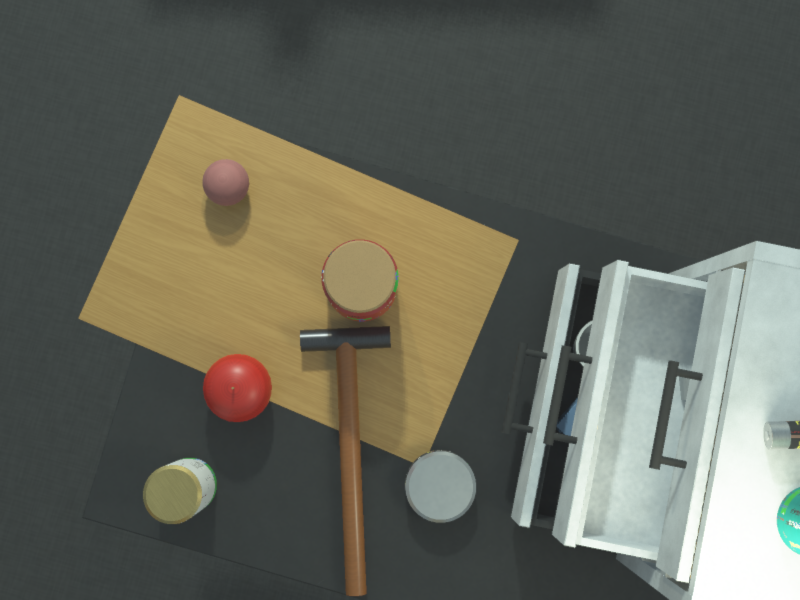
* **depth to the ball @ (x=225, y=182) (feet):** 4.4
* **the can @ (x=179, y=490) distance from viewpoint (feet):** 4.1
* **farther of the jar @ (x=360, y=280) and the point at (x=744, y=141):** point at (x=744, y=141)
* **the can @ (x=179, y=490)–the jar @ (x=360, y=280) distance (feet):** 1.0
